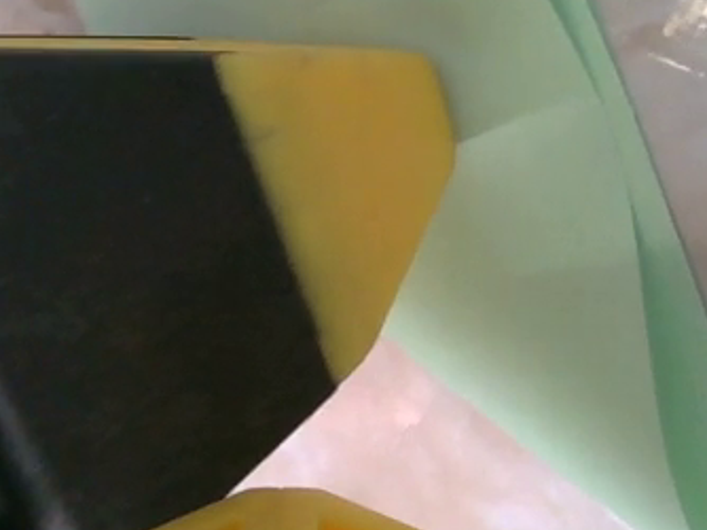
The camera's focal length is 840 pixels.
1. pixel (303, 153) further than 5 in from cam
Write 1 for yes and 0 for no.
0
2. does pixel (212, 102) sit further than 4 in away from the lens
Write 1 for yes and 0 for no.
0
3. Range to pixel (314, 138) in inches?
Maybe 3.2 in.
4. Are the camera and pixel (625, 274) separated by more than 2 in? Write 1 for yes and 0 for no.
1
5. What's the camera depth reading for pixel (676, 249) in inches?
The camera is 3.9 in from pixel (676, 249).
6. I'm checking: pixel (595, 109) further than 6 in from the camera? Write 1 for yes and 0 for no.
0
